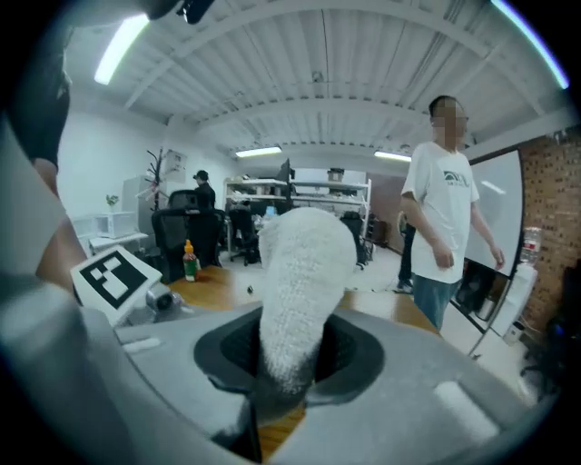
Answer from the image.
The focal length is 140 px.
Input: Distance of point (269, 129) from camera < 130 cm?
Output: Nope
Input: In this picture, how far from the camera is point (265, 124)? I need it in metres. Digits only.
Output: 2.433
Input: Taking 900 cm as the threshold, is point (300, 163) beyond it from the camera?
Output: Nope
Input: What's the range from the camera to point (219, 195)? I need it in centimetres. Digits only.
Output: 342.4
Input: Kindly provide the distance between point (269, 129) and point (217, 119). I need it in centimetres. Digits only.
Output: 111.7
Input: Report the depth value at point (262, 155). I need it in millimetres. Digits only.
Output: 3699
